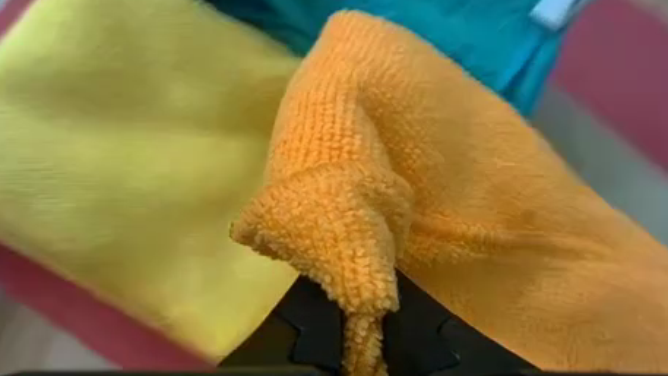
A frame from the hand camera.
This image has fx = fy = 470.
Hey, which is nearer the camera, pixel (459, 272) or pixel (184, 297)? Reply in plain English.
From the camera's viewpoint, the closer of pixel (459, 272) and pixel (184, 297) is pixel (459, 272).
How far apart are the orange towel at (484, 250) and pixel (184, 297) in real space, point to point? Reply in plain English.
The orange towel at (484, 250) and pixel (184, 297) sit about 9.3cm from each other.
Depth reading at pixel (608, 310)? Reply in plain English.
The distance between the lens and pixel (608, 310) is 13.6cm.
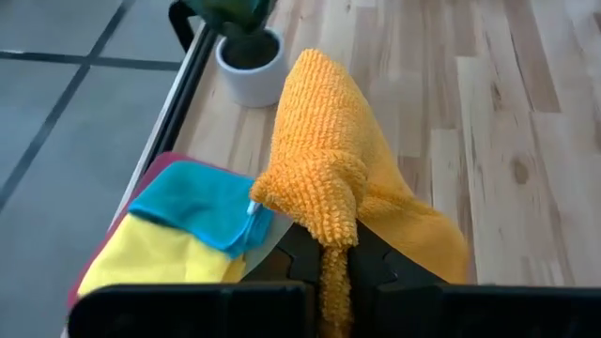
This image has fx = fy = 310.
Hey, which is nearer the camera, the orange towel at (332, 222) or pixel (245, 142)? Reply in plain English.
From the camera's viewpoint, the closer of the orange towel at (332, 222) and pixel (245, 142) is the orange towel at (332, 222).
How far apart are the orange towel at (332, 222) and pixel (212, 113) in real space, point to point? Reply in plain English.
The orange towel at (332, 222) and pixel (212, 113) sit about 44.4cm from each other.
Depth reading at pixel (327, 195)? Reply in plain English.
The distance between the lens and pixel (327, 195) is 8.7cm.
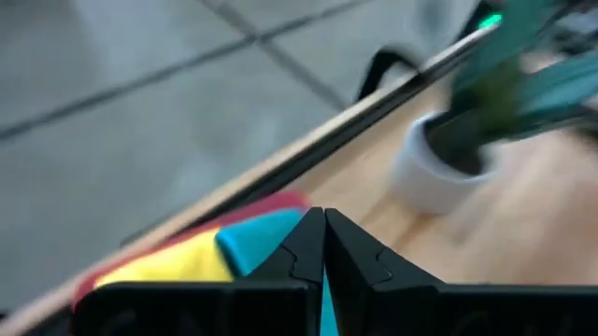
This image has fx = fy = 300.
Hey, which is nearer the camera, the blurred white-potted plant at (467, 140) or pixel (251, 21)? Reply in plain English.
From the camera's viewpoint, the closer of the blurred white-potted plant at (467, 140) and pixel (251, 21) is the blurred white-potted plant at (467, 140).
How far apart are the blurred white-potted plant at (467, 140) and pixel (123, 81) in real space, point to point? Reply in plain English.
The blurred white-potted plant at (467, 140) and pixel (123, 81) sit about 161.9cm from each other.
Depth reading at pixel (563, 105)? Reply in plain English.
The distance between the lens and pixel (563, 105) is 23.4cm.
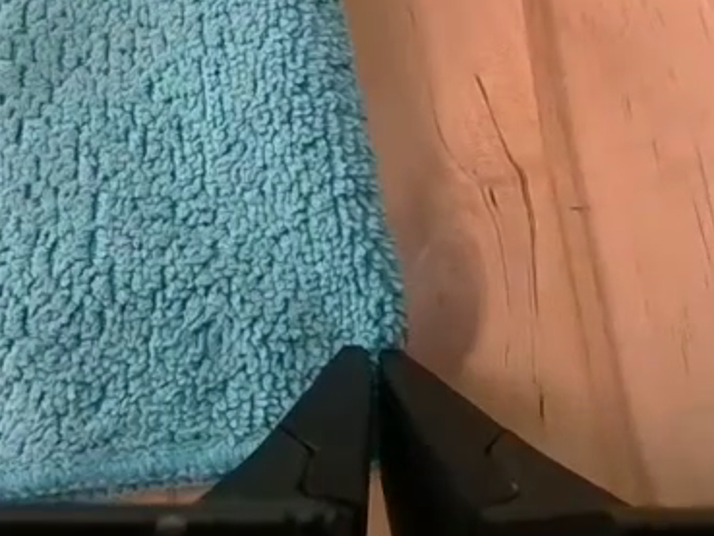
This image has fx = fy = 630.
How far apart are pixel (705, 397) and pixel (256, 101) in real space, point to point? Reply in plain English.
Pixel (705, 397) and pixel (256, 101) sit about 9.3cm from each other.
Depth reading at the teal towel at (33, 209)? Reply in plain English.
The distance between the lens and the teal towel at (33, 209) is 11.8cm.
